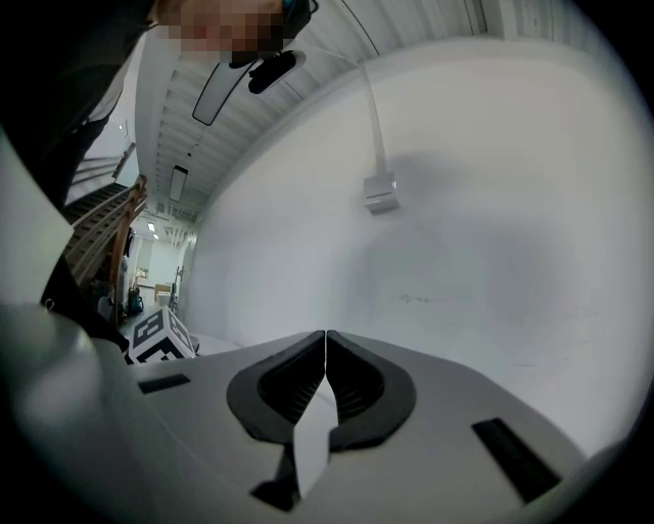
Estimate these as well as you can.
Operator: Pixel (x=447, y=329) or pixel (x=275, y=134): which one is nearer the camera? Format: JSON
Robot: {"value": "pixel (x=447, y=329)"}
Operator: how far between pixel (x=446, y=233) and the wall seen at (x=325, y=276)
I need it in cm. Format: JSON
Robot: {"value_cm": 33.7}
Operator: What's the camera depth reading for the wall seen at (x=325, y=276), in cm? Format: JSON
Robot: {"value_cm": 46.4}
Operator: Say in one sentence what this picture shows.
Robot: A wide-angle view from a gripper with black fingers shows a large white wall, a ribbed ceiling, a staircase and part of a person at the upper left.
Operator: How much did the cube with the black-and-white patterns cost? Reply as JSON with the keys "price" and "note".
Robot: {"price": null, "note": "The photo can't show what the cube cost."}
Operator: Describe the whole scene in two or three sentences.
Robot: A fisheye camera looks past a grey gripper with dark fingers towards a pale wall with a small white box mounted on it. On the left are a staircase with a wooden handrail and a cube with black-and-white marker patterns. Part of a person in dark clothing is at the upper left, beneath a ribbed white ceiling with lights.
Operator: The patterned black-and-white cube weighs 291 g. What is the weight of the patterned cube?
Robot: 291 g
